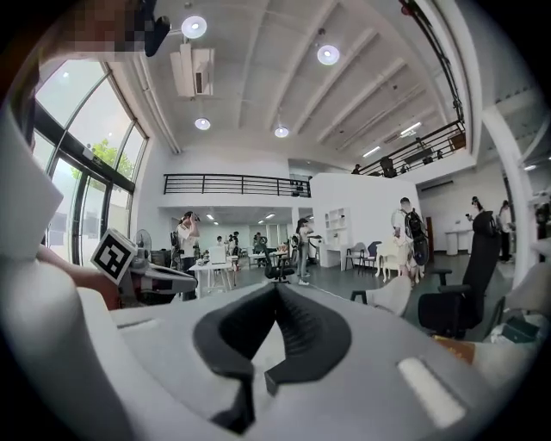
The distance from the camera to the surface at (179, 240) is 1738 mm.
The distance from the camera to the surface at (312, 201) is 5700 mm.
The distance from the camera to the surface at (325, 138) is 6196 mm.
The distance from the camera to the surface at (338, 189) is 4242 mm.
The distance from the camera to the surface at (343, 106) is 4186 mm.
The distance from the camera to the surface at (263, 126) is 5305 mm.
